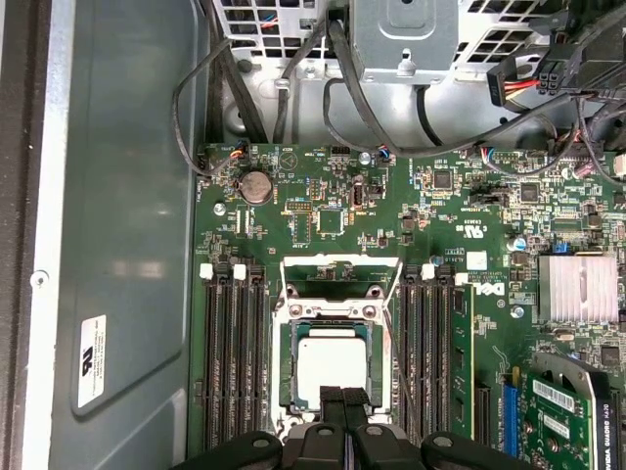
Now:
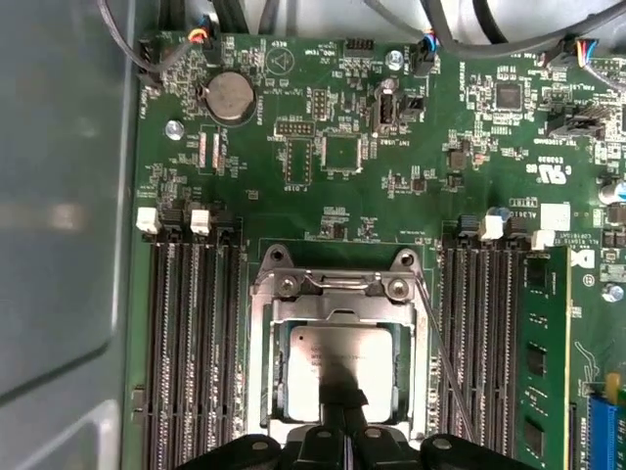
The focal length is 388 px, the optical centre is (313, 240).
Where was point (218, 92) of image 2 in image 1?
[248, 185]
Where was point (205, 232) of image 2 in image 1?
[243, 278]
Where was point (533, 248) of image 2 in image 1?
[456, 284]
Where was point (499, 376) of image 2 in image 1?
[439, 370]
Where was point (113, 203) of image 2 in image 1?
[182, 259]
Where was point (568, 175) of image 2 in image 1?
[485, 232]
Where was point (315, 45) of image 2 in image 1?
[311, 149]
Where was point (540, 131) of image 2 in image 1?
[465, 203]
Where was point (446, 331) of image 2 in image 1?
[402, 340]
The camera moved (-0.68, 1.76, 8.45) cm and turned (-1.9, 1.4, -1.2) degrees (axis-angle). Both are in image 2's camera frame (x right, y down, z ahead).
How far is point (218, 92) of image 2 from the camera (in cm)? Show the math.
In image 1: (248, 185)
Lens distortion: small
Corrected for the turn = (248, 185) rotated by (1.9, -1.4, 1.2) degrees = (239, 170)
Shift in y = 170 - 92 = 78 px
Pixels from centre = 170 - 240 = -70 px
Depth = (focal length × move down - pixels from centre × move ahead) / shift = (388 × 1.76 - (-70) × 8.45) / 78 = (682.88 - (-591.5)) / 78 = 1274.38 / 78 = 16.3 cm
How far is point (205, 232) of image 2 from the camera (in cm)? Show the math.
In image 1: (243, 278)
Lens distortion: small
Corrected for the turn = (243, 278) rotated by (1.9, -1.4, 1.2) degrees = (233, 264)
Shift in y = 264 - 232 = 32 px
Pixels from centre = 264 - 240 = 24 px
Depth = (focal length × move down - pixels from centre × move ahead) / shift = (388 × 1.76 - 24 × 8.45) / 32 = (682.88 - 202.8) / 32 = 480.08 / 32 = 15.0 cm
